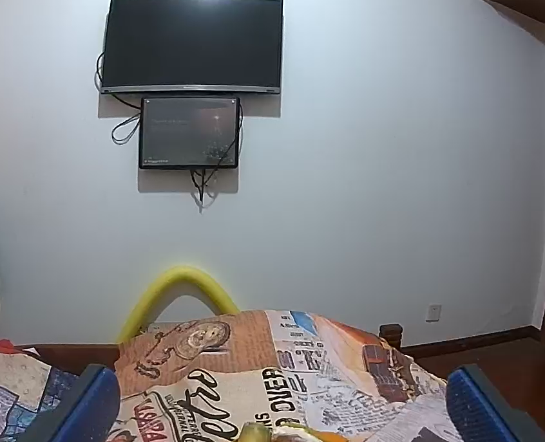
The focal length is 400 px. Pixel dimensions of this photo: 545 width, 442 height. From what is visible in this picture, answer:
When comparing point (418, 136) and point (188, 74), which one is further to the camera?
point (418, 136)

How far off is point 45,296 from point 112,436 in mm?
1281

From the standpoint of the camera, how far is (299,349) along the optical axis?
0.79 m

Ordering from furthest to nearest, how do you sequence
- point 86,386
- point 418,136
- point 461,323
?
point 461,323, point 418,136, point 86,386

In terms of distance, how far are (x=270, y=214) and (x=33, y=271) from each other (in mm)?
1078

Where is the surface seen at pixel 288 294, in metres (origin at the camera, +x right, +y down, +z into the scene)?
(0.073, 0.325, 1.740)

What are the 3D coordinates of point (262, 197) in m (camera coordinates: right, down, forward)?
(-0.042, -0.100, 1.660)

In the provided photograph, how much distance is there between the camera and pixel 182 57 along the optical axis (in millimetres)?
1459

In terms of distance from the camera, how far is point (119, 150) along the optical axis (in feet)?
4.99

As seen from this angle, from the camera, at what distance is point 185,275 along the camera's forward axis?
1.60 meters

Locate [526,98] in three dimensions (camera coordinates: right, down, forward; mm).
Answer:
(1448, -742, 1872)

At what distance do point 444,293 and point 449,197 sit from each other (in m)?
0.51

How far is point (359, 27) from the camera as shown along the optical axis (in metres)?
1.65

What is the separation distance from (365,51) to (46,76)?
1409 mm

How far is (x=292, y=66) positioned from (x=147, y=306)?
1183mm

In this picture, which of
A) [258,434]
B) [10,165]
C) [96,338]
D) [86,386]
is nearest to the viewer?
[86,386]

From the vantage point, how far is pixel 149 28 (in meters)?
1.42

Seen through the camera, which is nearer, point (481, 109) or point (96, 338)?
point (96, 338)

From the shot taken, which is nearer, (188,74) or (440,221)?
(188,74)

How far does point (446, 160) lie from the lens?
71.29 inches

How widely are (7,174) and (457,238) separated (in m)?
2.15

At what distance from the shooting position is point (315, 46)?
1623 millimetres

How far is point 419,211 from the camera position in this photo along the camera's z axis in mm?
1817
